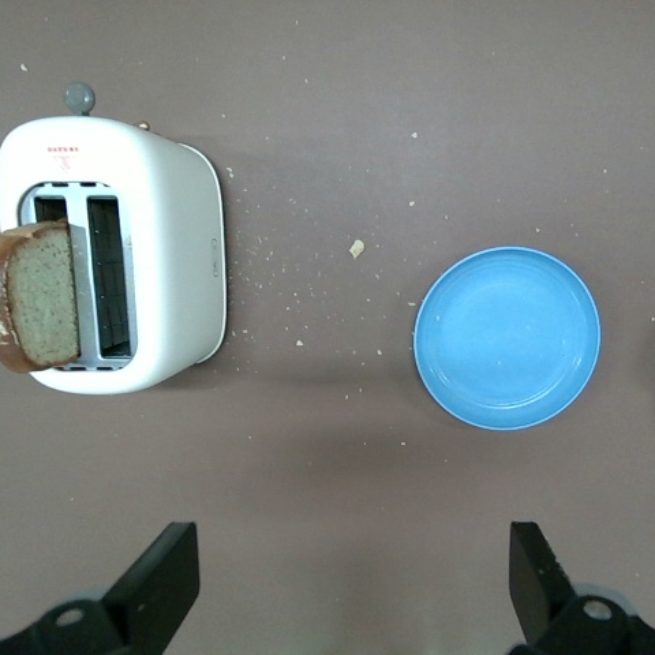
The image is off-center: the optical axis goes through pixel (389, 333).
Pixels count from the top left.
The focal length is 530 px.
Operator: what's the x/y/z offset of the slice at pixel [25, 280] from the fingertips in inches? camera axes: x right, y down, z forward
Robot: (-9.5, -3.9, 7.8)
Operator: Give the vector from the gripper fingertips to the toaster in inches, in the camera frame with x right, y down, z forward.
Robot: (-7.3, -6.7, 9.5)
